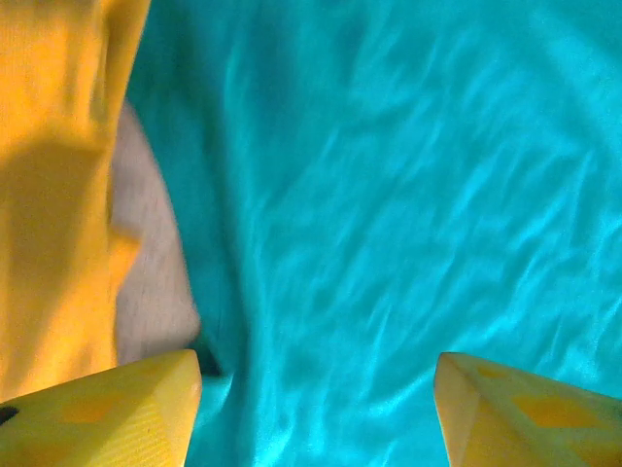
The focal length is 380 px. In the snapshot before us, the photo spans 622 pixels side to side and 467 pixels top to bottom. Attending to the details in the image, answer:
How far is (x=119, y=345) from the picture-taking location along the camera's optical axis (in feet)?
0.585

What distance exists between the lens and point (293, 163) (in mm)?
187

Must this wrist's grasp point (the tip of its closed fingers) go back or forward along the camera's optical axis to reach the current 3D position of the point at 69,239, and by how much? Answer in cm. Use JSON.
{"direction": "forward", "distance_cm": 2.1}

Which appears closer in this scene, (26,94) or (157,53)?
(26,94)

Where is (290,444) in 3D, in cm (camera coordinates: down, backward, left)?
(11.8, -21.1, 1.2)

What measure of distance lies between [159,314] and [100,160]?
0.310 feet

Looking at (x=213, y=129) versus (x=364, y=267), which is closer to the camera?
(x=213, y=129)

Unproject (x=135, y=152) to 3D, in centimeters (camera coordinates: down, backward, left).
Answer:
(-3.6, -16.9, 7.9)

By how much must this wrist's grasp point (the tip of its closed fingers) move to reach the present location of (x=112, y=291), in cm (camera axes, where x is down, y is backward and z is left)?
(-1.4, -3.8, 7.1)

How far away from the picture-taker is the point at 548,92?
224 millimetres

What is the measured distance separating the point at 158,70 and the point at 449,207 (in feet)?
0.541

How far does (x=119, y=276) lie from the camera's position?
0.455 feet

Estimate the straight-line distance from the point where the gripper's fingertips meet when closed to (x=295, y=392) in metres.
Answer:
0.127

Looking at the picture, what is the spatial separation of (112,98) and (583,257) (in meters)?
0.289

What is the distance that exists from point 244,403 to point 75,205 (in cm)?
12.9

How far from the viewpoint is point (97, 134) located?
0.107 meters

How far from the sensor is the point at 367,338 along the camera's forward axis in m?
0.215

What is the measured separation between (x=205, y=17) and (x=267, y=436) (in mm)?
208

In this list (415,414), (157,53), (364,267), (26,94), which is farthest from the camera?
(415,414)

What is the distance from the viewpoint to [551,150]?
23.2cm

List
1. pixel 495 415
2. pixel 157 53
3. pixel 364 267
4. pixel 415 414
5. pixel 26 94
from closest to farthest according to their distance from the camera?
pixel 495 415, pixel 26 94, pixel 157 53, pixel 364 267, pixel 415 414

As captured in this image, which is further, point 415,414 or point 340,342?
point 415,414

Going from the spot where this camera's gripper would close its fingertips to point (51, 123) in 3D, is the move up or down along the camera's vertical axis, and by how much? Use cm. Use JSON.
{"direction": "up", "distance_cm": 6.3}

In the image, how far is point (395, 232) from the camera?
0.685 ft

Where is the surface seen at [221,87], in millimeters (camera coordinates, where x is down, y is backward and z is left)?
(-66, -171, 41)

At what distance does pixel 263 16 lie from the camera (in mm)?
172
